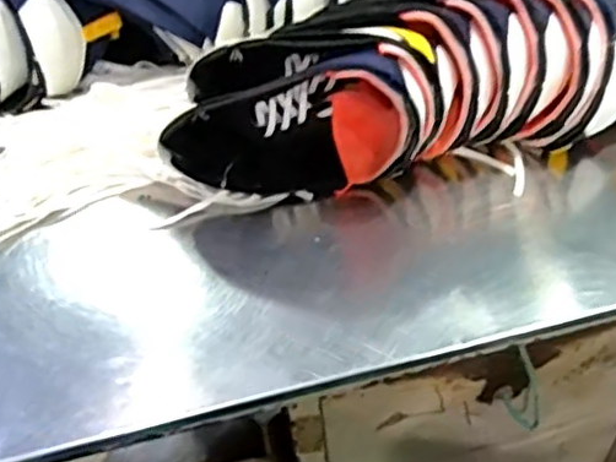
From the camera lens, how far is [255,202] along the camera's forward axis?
2.279 feet

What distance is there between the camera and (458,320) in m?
0.593

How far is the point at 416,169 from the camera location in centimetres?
72.1

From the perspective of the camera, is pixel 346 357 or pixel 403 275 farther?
pixel 403 275

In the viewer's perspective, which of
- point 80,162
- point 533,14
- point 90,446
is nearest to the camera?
point 90,446

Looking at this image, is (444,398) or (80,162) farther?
(80,162)

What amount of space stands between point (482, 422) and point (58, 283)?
398mm

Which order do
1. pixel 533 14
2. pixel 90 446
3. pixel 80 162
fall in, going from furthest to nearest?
pixel 80 162, pixel 533 14, pixel 90 446

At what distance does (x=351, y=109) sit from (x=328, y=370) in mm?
249

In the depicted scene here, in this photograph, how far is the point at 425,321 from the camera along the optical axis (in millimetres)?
590

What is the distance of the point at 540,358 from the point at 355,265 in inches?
6.98

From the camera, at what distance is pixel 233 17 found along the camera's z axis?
28.90 inches

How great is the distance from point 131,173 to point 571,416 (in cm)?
49.1

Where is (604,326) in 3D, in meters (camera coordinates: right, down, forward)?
(0.250, 0.081, 0.618)

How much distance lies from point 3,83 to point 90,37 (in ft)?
0.313

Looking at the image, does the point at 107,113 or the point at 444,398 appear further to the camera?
the point at 107,113

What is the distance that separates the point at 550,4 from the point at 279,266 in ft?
1.077

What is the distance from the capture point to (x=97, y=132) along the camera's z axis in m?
0.727

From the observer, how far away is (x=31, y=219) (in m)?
0.693

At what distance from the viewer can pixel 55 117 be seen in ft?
2.451

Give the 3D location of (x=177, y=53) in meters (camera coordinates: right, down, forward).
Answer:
(-0.127, -0.175, 0.748)

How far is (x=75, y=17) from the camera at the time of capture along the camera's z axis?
0.747m

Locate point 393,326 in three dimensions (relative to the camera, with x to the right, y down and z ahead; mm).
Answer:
(67, 75, 587)
